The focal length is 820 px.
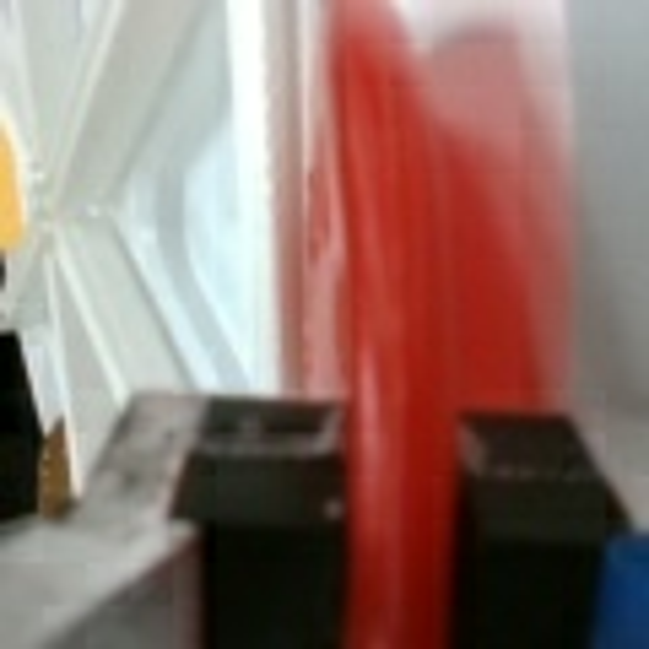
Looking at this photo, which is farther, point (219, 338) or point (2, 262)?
point (2, 262)

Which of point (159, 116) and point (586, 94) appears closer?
point (586, 94)

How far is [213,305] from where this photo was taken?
0.478 ft

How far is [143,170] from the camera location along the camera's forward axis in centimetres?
14.8

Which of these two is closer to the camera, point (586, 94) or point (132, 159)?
point (586, 94)

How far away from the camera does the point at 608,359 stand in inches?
3.29

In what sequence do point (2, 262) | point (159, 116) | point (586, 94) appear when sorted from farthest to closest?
point (2, 262) → point (159, 116) → point (586, 94)

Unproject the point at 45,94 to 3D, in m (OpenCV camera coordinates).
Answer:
(-0.058, -0.049, 0.159)

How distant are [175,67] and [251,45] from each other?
2.7 cm

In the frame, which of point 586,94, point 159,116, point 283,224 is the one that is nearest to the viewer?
point 586,94

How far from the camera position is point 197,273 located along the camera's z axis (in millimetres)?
150

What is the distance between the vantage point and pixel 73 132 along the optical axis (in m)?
0.135

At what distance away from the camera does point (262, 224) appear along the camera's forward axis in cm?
10.2

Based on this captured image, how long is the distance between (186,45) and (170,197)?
4.0 cm

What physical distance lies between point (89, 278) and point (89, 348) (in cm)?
3.0

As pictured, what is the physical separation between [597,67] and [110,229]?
10.9cm

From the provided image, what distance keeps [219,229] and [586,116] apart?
7.4 cm

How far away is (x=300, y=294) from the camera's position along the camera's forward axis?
105 mm

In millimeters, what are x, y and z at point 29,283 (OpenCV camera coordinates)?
(-80, -17, 206)

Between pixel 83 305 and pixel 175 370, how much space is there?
22mm

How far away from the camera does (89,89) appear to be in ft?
0.398

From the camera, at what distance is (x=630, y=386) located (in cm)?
8.2

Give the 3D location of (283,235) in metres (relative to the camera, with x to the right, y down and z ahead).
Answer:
(-0.008, -0.014, 0.102)
